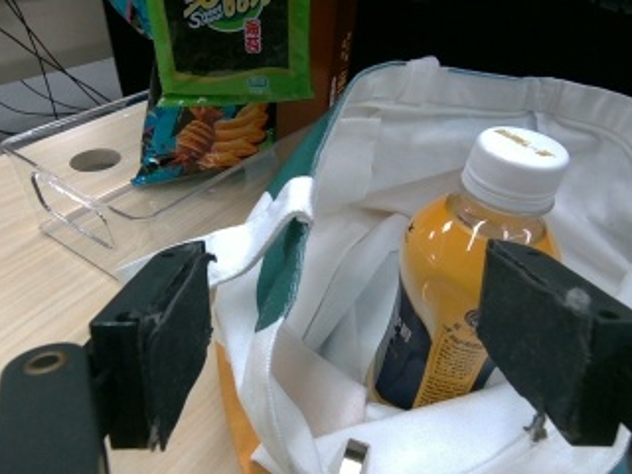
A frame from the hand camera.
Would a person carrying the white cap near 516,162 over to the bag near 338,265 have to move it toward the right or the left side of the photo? left
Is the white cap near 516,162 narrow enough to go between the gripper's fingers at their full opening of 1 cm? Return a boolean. False
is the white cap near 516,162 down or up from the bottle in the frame up
